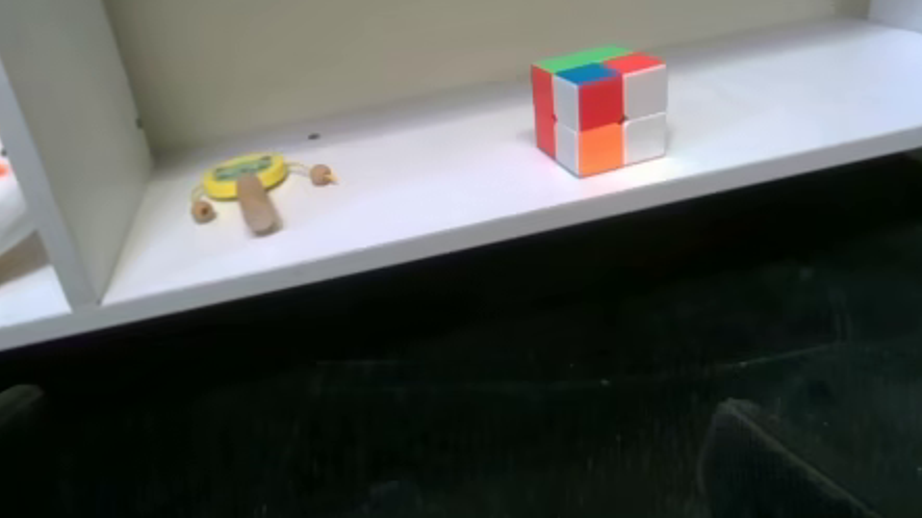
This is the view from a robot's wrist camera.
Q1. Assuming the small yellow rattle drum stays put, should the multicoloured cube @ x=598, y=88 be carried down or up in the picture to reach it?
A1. down

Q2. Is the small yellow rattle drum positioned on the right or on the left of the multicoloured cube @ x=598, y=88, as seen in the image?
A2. left

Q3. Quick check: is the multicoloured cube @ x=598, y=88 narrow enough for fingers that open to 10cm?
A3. yes

